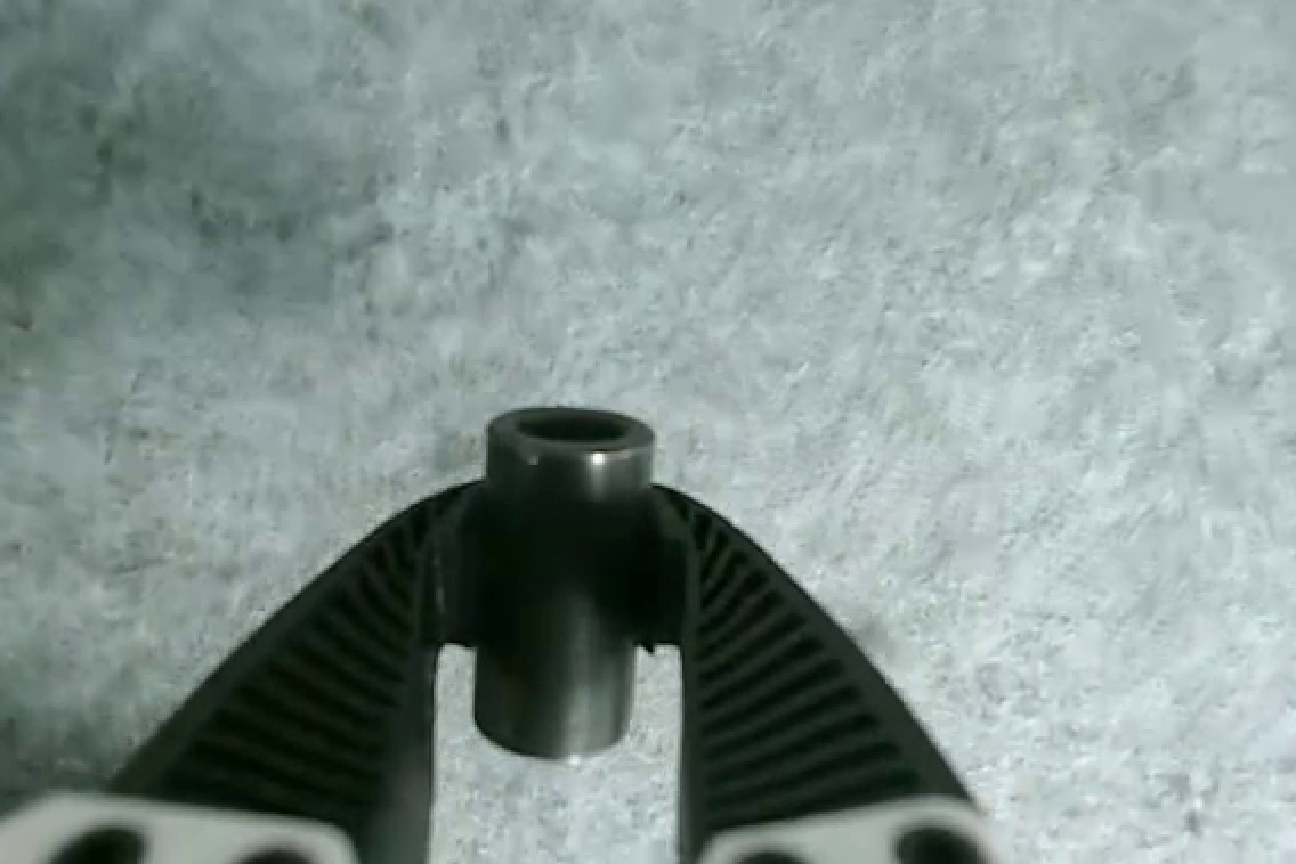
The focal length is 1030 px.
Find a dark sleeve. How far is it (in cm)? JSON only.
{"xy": [560, 648], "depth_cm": 11.8}
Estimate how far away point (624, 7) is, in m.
0.191
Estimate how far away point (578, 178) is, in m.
0.193
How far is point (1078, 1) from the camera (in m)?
0.204
